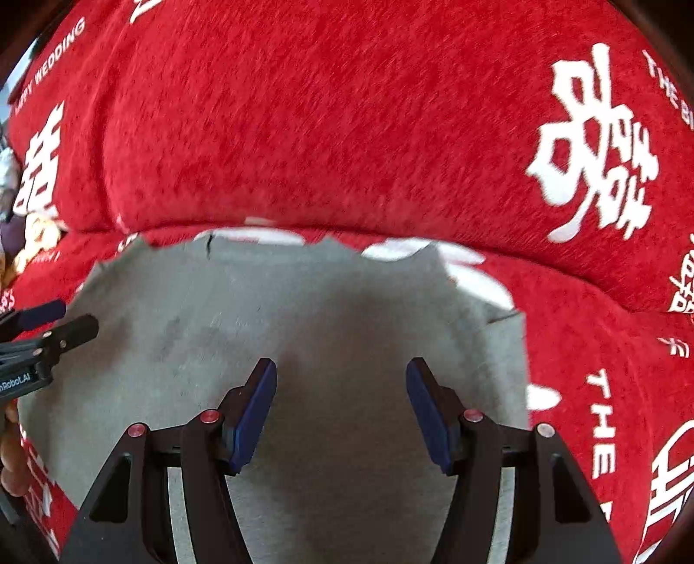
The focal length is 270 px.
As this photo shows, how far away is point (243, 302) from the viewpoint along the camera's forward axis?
19.6cm

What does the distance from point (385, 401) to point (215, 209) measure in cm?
24.3

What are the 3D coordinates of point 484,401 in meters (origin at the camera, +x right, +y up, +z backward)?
(0.081, -0.060, -0.127)

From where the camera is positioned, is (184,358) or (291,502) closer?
(291,502)

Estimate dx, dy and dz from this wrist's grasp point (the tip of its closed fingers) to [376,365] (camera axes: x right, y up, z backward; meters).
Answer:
(0.020, -0.004, -0.023)

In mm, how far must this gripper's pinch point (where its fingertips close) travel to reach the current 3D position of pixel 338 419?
29

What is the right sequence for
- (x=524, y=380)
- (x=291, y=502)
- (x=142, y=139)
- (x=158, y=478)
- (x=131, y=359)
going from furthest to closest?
(x=142, y=139)
(x=131, y=359)
(x=524, y=380)
(x=291, y=502)
(x=158, y=478)

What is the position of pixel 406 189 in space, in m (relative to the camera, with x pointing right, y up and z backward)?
(0.051, 0.082, -0.189)

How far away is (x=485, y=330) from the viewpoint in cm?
15.3

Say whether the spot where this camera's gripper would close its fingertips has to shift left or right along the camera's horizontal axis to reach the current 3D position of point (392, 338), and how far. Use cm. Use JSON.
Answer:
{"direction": "right", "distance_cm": 3.1}

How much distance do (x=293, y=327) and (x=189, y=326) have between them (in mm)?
82

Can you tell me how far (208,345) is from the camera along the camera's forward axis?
0.165 m

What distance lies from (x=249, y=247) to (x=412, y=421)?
212 millimetres

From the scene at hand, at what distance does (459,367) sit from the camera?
14.2 centimetres

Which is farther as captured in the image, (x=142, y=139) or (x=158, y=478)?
(x=142, y=139)

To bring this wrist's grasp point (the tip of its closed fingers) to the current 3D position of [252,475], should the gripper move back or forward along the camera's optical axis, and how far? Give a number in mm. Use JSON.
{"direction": "back", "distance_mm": 21}

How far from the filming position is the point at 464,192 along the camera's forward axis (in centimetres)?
17.8

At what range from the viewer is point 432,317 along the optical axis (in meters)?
0.172

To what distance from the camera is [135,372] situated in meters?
0.147

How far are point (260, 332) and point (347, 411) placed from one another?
3.09 inches

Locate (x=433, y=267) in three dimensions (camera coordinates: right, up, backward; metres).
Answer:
(0.072, 0.023, -0.199)

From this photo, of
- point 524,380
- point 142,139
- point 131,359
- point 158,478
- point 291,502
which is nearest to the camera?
point 158,478

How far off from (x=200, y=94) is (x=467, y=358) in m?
0.279

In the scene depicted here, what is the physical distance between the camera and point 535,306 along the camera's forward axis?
0.646 ft

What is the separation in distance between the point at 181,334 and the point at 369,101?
0.698 feet

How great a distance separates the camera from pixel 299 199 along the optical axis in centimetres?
21.9

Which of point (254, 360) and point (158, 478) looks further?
point (254, 360)
